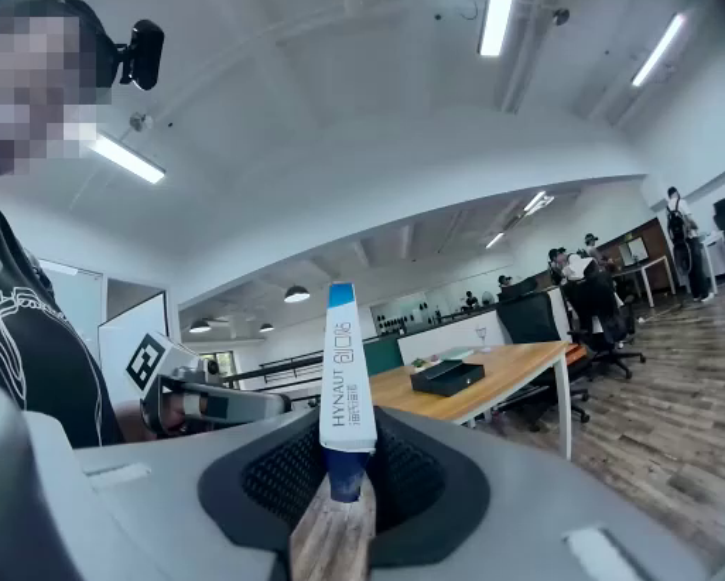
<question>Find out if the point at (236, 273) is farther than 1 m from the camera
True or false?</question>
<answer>True.</answer>
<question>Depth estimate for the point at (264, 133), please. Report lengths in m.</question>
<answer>Around 2.14 m.</answer>
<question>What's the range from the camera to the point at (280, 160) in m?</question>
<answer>Around 2.47 m.</answer>
